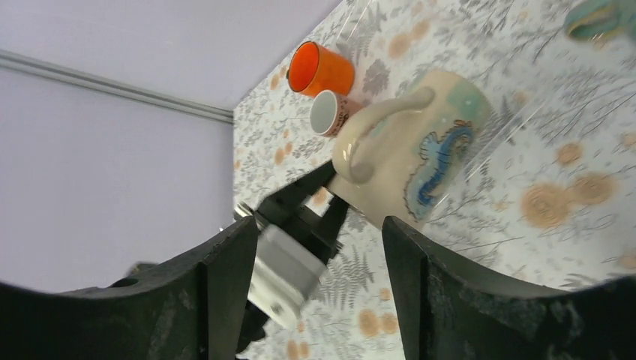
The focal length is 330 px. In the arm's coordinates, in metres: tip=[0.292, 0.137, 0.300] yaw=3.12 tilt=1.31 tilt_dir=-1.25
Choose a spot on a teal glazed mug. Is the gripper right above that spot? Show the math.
Teal glazed mug: at (599, 19)
Going straight down, the gripper lands at: (548, 247)
Offset right in the image ≈ 0.085 m
Offset up in the image ≈ 0.181 m
Image right, in the arm's axes = (cos(yaw), sin(yaw)) = (cos(3.12), sin(3.12)) = (-1.000, 0.022)
Image up, in the arm's axes = (-sin(yaw), cos(yaw)) = (-0.022, -1.000)
Move = offset right × image right + offset up × image up = 0.085 × (-1.000, 0.022) + 0.181 × (-0.022, -1.000) = (-0.089, -0.179) m
New position = tip + move = (0.292, 0.137) + (-0.089, -0.179) = (0.203, -0.042) m
Distance to move = √((-0.089)² + (-0.179)²) = 0.200 m
Lined up (within 0.02 m)? 0.200 ≥ 0.02, so no
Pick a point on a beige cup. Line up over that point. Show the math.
Beige cup: at (334, 108)
Going straight down, the gripper lands at: (548, 247)
Offset right in the image ≈ -0.226 m
Offset up in the image ≈ 0.221 m
Image right, in the arm's axes = (cos(yaw), sin(yaw)) = (cos(3.12), sin(3.12)) = (-1.000, 0.022)
Image up, in the arm's axes = (-sin(yaw), cos(yaw)) = (-0.022, -1.000)
Move = offset right × image right + offset up × image up = -0.226 × (-1.000, 0.022) + 0.221 × (-0.022, -1.000) = (0.221, -0.226) m
New position = tip + move = (0.292, 0.137) + (0.221, -0.226) = (0.513, -0.089) m
Distance to move = √(0.221² + (-0.226)²) = 0.316 m
Lined up before moving (within 0.02 m)? 0.316 ≥ 0.02, so no
